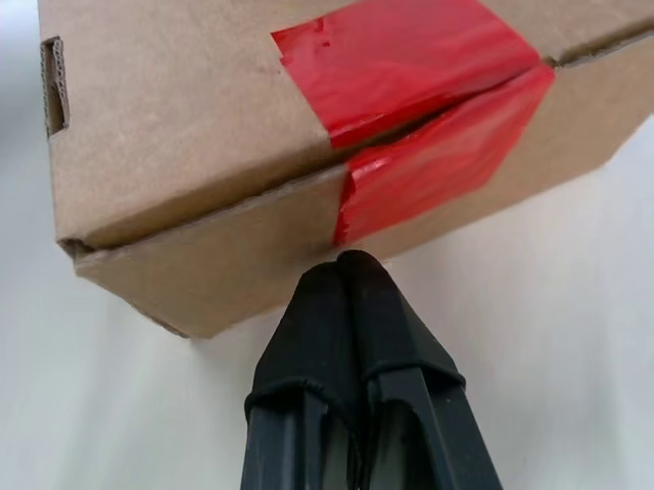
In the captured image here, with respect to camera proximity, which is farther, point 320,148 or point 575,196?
point 575,196

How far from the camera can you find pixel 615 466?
0.094 meters

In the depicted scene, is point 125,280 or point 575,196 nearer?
point 125,280

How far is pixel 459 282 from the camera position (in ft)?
0.379

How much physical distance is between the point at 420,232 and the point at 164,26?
0.078 meters

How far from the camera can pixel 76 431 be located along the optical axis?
0.113 meters

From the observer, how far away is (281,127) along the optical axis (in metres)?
0.066

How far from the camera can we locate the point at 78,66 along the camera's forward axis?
0.266 ft

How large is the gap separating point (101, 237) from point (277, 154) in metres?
0.030

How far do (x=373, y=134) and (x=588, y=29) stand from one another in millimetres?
47

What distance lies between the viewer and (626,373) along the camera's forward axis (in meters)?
0.102

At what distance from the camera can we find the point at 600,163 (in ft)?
0.405

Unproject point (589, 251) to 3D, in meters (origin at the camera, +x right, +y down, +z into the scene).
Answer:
(0.078, 0.002, 0.116)

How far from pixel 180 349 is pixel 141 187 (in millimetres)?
70

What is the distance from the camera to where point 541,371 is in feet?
0.342

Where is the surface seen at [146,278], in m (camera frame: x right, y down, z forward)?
(-0.031, 0.006, 0.073)

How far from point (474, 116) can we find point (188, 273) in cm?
5.9

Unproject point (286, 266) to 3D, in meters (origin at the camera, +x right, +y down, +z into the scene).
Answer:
(-0.008, 0.005, 0.091)

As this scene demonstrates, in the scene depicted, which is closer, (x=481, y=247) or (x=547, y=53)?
(x=547, y=53)

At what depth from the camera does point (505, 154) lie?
0.280 ft

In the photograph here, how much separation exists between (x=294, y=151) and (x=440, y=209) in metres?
0.052
